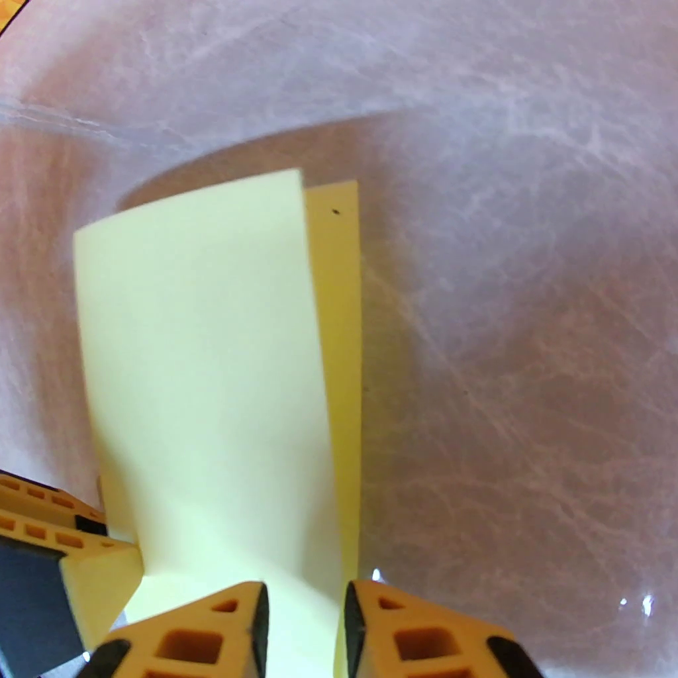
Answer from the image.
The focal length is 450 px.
<question>In this wrist-cam shot, is the paper located at (195, 295) on the left or the right side of the fingers?</question>
<answer>Left.</answer>
<question>Vertically, in the gripper's view, how far is the paper located at (195, 295) from the jaws' center line (inches)? No need to be exact.</question>
<answer>Up: 2in.</answer>
<question>Moving forward 1in along where it's aimed, does the hand stay short of the paper located at (195, 295)?</question>
<answer>Yes.</answer>
